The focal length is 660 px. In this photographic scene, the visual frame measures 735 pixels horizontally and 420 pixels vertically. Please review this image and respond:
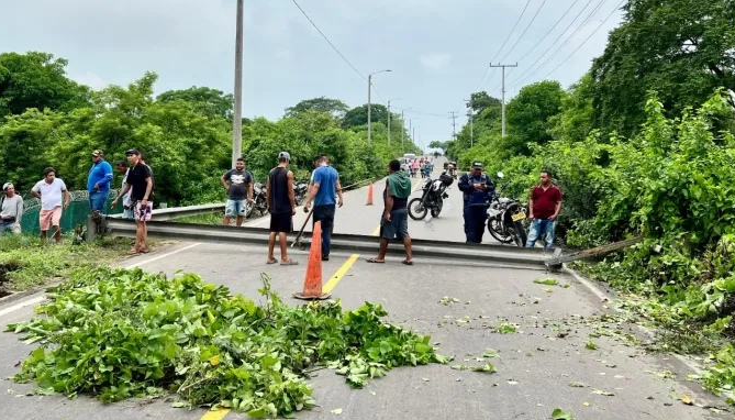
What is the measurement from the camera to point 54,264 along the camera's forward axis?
9919 millimetres

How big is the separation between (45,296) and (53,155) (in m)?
18.0

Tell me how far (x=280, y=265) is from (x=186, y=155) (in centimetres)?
1636

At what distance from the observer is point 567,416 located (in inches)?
183

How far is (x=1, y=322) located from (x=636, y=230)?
9670 mm

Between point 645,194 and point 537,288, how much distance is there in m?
2.37

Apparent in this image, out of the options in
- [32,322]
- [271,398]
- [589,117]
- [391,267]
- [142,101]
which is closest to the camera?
[271,398]

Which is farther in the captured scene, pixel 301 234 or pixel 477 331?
pixel 301 234

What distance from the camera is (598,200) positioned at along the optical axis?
44.3ft

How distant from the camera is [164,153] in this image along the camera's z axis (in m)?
22.8

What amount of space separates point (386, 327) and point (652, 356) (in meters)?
2.56

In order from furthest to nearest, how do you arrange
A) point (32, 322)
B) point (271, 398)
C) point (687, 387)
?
point (32, 322) > point (687, 387) > point (271, 398)

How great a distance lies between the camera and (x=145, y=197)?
11436 mm

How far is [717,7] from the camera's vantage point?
2955 centimetres

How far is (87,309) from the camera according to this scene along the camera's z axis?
6.15 m

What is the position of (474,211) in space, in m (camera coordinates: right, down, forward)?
(2.13, 0.03, 13.23)

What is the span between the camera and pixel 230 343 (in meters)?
5.22

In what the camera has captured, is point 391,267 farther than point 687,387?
Yes

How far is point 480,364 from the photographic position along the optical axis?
5.89 meters

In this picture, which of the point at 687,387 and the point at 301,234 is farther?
the point at 301,234

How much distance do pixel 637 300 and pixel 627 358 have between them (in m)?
3.02

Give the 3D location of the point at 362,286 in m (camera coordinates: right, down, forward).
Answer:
(-0.08, 1.06, 9.23)

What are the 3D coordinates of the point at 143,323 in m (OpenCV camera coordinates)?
(-1.87, 0.95, 5.51)
